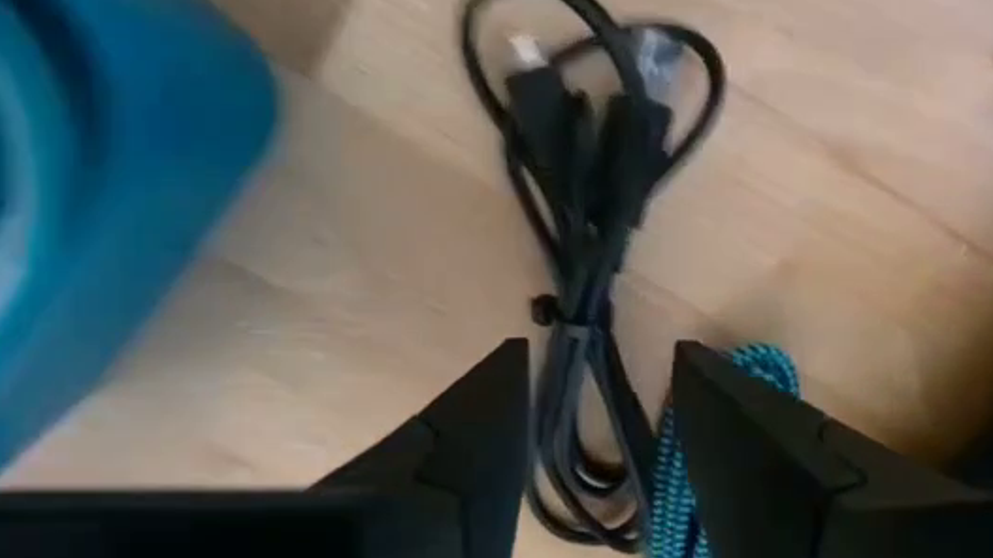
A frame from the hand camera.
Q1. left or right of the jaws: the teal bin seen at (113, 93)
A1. left

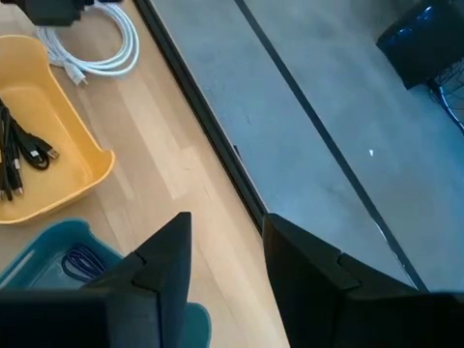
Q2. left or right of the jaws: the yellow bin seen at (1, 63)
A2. left

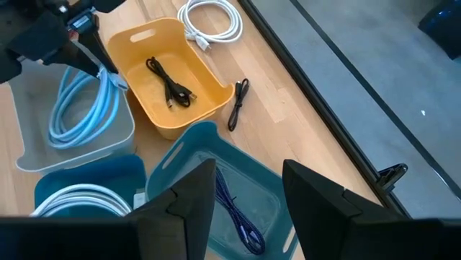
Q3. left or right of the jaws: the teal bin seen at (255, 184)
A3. right

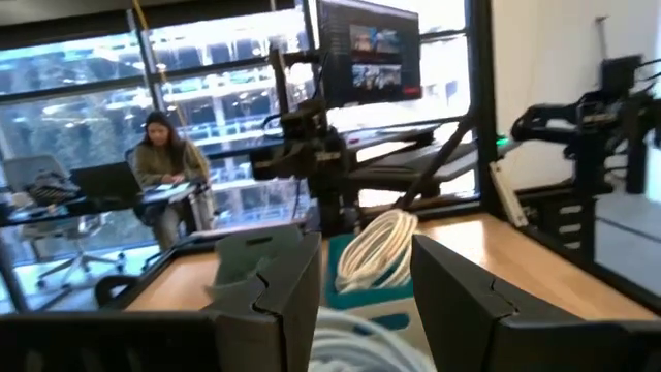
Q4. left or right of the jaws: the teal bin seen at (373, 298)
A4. right

